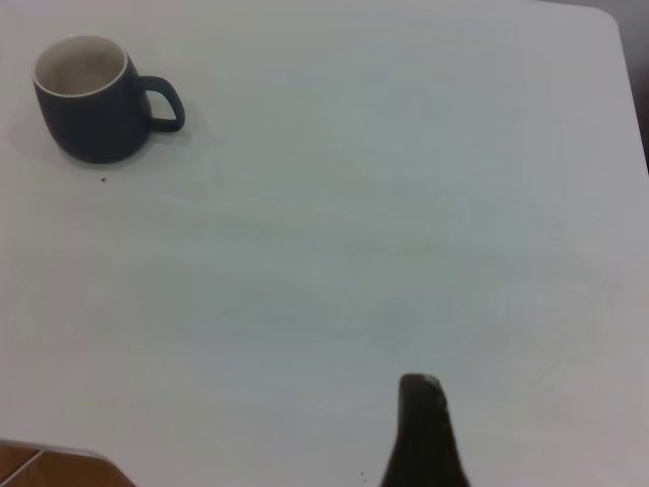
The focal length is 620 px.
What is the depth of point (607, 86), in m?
0.650
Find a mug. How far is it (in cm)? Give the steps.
Pixel: (91, 90)
Opposite edges: (46, 123), (138, 75)
Apparent span = √((138 − 46)² + (123 − 75)²) = 104 px
True span ≈ 9.3 cm
Distance = focal length × true span ÷ apparent span = 620 × 9.3 ÷ 104 = 55.4 cm
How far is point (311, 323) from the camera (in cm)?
50.5
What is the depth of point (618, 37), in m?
0.691
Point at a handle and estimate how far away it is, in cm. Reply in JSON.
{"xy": [152, 83], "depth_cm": 54.7}
